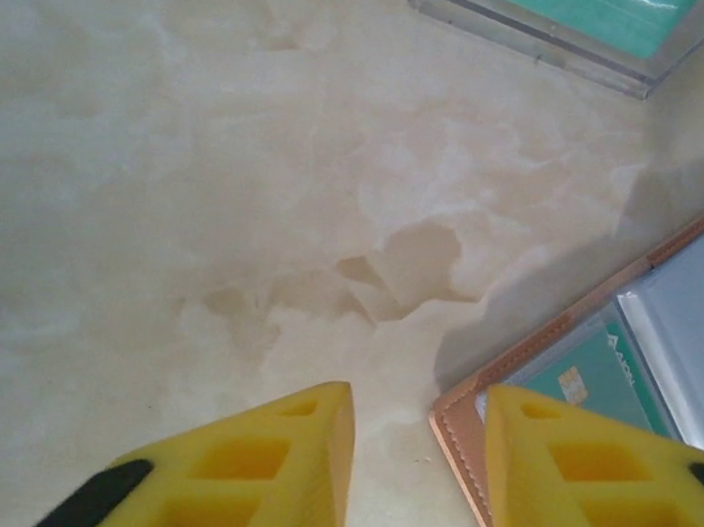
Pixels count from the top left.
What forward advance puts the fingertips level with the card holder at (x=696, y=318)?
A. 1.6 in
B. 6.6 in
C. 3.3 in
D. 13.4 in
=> C.
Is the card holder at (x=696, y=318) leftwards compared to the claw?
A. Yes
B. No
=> B.
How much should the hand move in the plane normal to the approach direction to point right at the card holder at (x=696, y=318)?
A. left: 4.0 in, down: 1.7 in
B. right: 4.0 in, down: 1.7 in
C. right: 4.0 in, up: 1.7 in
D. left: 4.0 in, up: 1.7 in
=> B.
